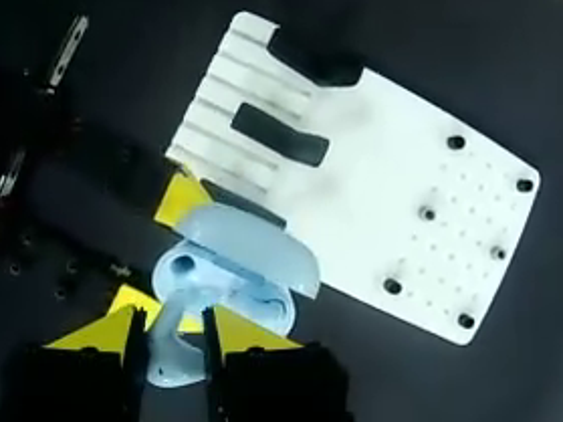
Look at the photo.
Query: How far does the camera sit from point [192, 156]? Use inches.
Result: I'd say 12.0 in.
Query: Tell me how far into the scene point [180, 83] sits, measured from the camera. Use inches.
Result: Maybe 12.0 in.
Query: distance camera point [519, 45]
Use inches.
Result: Its depth is about 12.8 in.
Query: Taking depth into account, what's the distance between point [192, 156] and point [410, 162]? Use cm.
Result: About 16.5 cm.
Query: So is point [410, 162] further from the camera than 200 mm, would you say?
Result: Yes.
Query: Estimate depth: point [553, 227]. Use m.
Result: Its depth is about 0.340 m.
